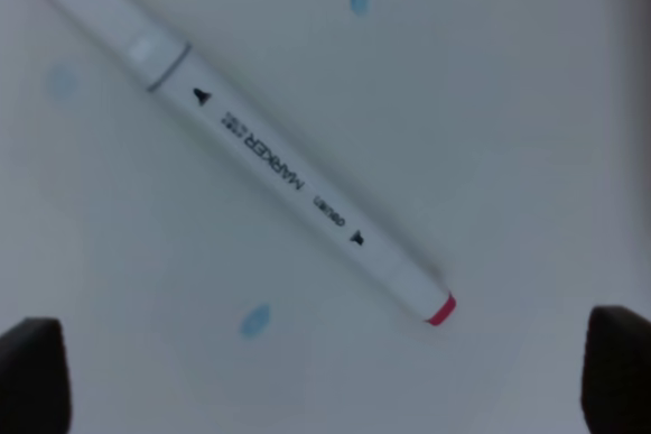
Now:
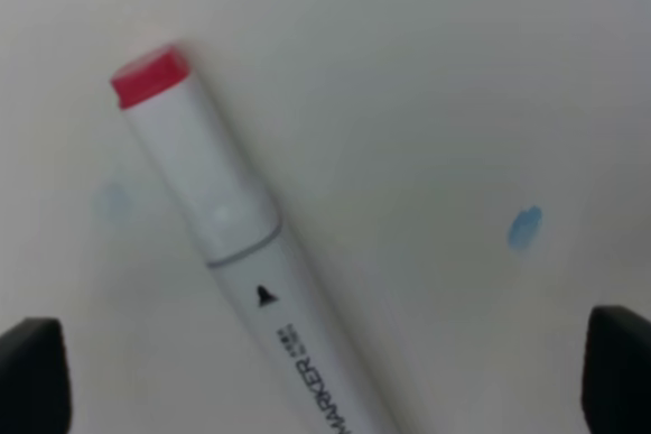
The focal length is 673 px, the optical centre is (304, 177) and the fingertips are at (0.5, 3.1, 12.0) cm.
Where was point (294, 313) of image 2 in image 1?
[227, 103]
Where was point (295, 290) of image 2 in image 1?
[222, 87]
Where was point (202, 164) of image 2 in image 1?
[112, 12]
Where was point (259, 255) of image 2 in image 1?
[183, 66]
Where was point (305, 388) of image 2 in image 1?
[257, 158]
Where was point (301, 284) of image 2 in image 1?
[223, 79]
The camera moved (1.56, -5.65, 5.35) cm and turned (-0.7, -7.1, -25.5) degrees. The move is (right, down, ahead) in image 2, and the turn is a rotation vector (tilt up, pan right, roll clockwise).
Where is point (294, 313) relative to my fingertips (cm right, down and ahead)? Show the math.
Same point in image 1: (227, 103)
Lens distortion: small
With the camera's turn undone = (227, 103) rotated by (0.7, 7.1, 25.5) degrees = (349, 88)
Disparity in y = 88 - 313 = -225 px
Pixels from centre = 88 - 177 = -89 px
Depth = (focal length × move down - pixels from centre × move ahead) / disparity = (673 × (-5.65) - (-89) × 5.35) / (-225) = (-3802.45 - (-476.15)) / (-225) = -3326.3 / (-225) = 14.8 cm
Right of the camera = (x - centre x) × depth / focal length = (294 - 304) × 14.8 / 673 = -0.2 cm
Down from the camera = (y - centre y) × depth / focal length = (313 - 177) × 14.8 / 673 = 3.0 cm
From the fingertips = (right, down, depth) - fingertips = (-0.2, 3.0, 14.8) - (0.5, 3.1, 12.0) = (-0.7, -0.1, 2.8) cm
Would the fingertips close on that exact spot? no
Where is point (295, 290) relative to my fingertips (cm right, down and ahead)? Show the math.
Same point in image 1: (222, 87)
Lens distortion: small
With the camera's turn undone = (222, 87) rotated by (0.7, 7.1, 25.5) degrees = (351, 71)
Disparity in y = 71 - 290 = -219 px
Pixels from centre = 71 - 177 = -106 px
Depth = (focal length × move down - pixels from centre × move ahead) / disparity = (673 × (-5.65) - (-106) × 5.35) / (-219) = (-3802.45 - (-567.1)) / (-219) = -3235.35 / (-219) = 14.8 cm
Right of the camera = (x - centre x) × depth / focal length = (295 - 304) × 14.8 / 673 = -0.2 cm
Down from the camera = (y - centre y) × depth / focal length = (290 - 177) × 14.8 / 673 = 2.5 cm
From the fingertips = (right, down, depth) - fingertips = (-0.2, 2.5, 14.8) - (0.5, 3.1, 12.0) = (-0.7, -0.6, 2.8) cm
Would the fingertips close on that exact spot? no
